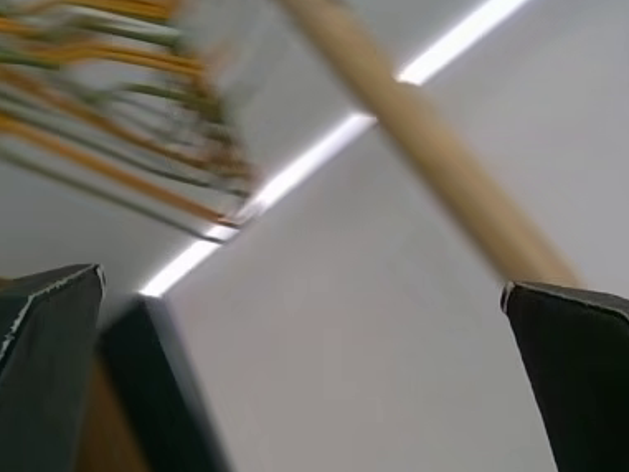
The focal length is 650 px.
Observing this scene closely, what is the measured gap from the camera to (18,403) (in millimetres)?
67

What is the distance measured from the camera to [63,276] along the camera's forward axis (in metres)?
0.093

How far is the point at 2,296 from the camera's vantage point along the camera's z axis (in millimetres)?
76

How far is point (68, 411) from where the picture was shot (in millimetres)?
84

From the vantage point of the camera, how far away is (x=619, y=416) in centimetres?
7.9

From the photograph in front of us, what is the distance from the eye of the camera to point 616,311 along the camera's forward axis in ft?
0.267
